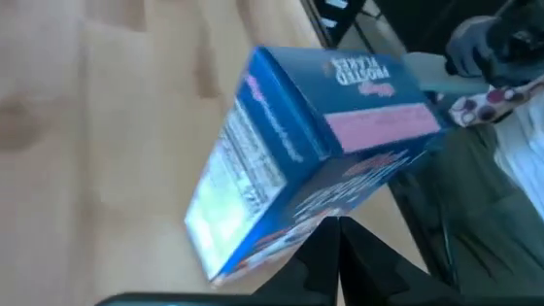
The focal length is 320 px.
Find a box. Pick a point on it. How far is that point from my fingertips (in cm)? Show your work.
Where the fingertips would meet: at (342, 232), depth ≈ 11.0 cm
Box: at (333, 121), depth ≈ 8.7 cm
Forward = object depth - fingertip depth = 8.7 - 11.0 = -2.3 cm
Right of the fingertips ≈ -0.4 cm
Down from the fingertips ≈ -3.4 cm
Distance = sqrt(forward^2 + right^2 + down^2) = sqrt((-2.3)^2 + (-0.4)^2 + (-3.4)^2) = 4.1 cm
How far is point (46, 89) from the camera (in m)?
0.181
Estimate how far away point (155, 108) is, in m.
0.210
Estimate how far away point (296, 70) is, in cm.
9.2
